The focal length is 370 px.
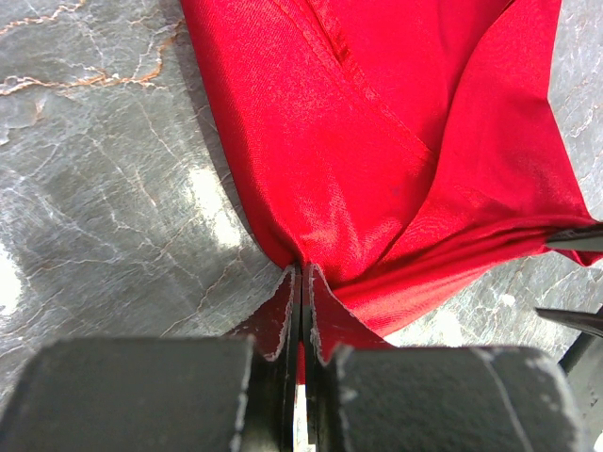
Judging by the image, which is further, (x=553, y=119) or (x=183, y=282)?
(x=553, y=119)

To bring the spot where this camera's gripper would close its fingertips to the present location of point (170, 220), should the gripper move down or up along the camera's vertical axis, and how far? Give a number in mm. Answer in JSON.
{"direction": "up", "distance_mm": 21}

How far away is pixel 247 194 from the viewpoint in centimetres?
13.6

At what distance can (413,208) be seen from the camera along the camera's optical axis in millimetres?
187

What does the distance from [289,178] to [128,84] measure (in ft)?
0.209

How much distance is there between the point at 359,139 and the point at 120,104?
98 mm

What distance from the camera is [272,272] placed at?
0.149 metres

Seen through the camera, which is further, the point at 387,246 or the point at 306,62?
the point at 387,246

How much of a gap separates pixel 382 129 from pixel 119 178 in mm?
115

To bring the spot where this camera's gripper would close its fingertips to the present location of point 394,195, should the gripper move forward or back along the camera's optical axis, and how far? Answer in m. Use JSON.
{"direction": "forward", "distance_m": 0.031}

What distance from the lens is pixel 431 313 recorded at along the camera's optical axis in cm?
20.8

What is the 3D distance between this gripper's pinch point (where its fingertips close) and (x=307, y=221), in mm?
21

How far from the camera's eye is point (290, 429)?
0.217ft

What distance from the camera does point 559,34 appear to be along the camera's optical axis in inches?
9.83

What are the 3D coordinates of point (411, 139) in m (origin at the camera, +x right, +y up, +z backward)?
(0.052, 0.044, -0.183)

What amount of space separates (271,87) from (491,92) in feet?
0.462

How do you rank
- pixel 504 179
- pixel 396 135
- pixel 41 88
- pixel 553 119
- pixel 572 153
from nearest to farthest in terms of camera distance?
pixel 41 88, pixel 396 135, pixel 504 179, pixel 553 119, pixel 572 153

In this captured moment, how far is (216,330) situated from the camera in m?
0.138

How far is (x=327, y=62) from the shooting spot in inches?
6.01

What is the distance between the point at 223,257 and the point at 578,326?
18.0cm

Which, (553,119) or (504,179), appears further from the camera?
(553,119)

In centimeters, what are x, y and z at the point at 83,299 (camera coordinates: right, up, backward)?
(-6.9, -2.2, -11.3)

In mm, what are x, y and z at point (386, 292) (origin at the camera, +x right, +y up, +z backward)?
(37, -30, -173)

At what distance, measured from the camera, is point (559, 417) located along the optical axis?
0.097 ft

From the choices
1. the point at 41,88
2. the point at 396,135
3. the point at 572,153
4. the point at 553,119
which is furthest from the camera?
the point at 572,153

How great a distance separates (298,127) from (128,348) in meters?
0.127

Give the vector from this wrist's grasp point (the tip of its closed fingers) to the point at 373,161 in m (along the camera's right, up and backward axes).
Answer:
(0.033, 0.050, -0.023)
